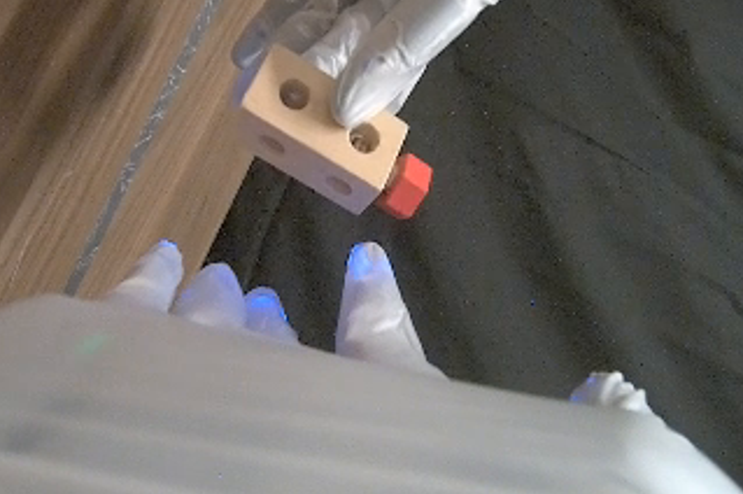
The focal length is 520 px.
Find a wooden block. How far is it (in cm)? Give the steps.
Location: (331, 159)
Endpoints: (247, 86), (391, 176)
Apparent span = √((391 − 247)² + (176 − 86)²) = 170 px
Real span ≈ 6.7 cm
Depth = focal length × real span ÷ apparent span = 520 × 6.7 ÷ 170 = 20.5 cm
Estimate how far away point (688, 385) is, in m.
0.629
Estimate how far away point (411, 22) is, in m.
0.198
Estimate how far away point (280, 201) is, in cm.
63.5
